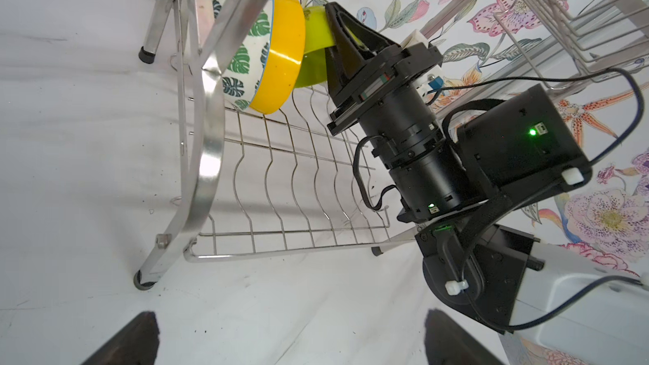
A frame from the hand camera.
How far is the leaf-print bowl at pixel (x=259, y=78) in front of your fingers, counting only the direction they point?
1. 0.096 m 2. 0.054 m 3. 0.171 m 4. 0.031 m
3.
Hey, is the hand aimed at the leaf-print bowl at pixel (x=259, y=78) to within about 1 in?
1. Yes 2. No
2.
